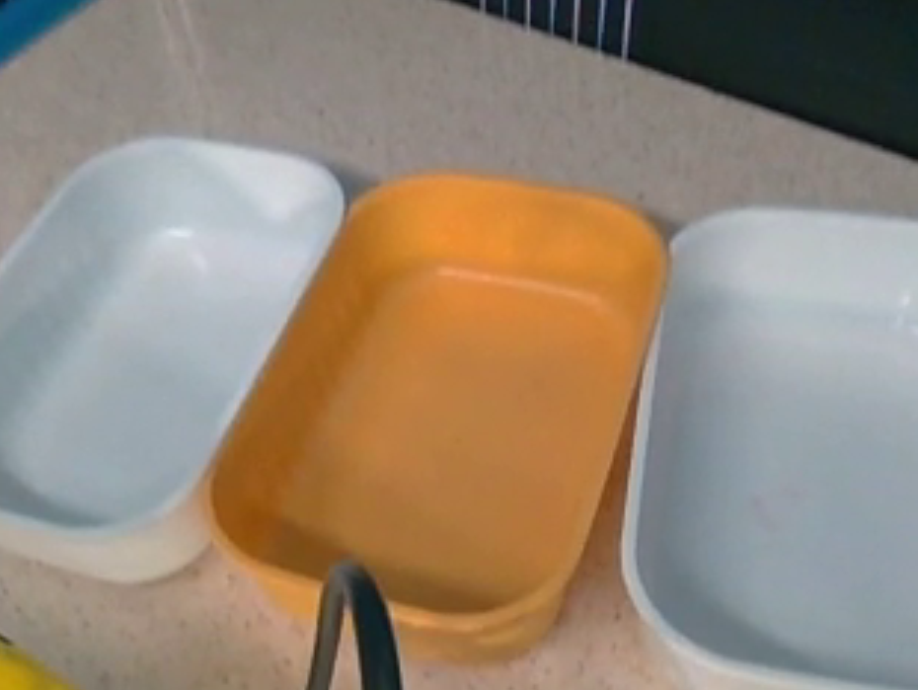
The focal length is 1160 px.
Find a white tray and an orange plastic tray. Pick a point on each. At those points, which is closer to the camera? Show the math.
White tray: pixel (845, 546), depth ≈ 50.5 cm
Orange plastic tray: pixel (424, 433), depth ≈ 56.8 cm
Compare the depths: 50.5 < 56.8
Closer to the camera: white tray
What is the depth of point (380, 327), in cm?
61.0
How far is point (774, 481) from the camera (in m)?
0.529
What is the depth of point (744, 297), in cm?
57.8
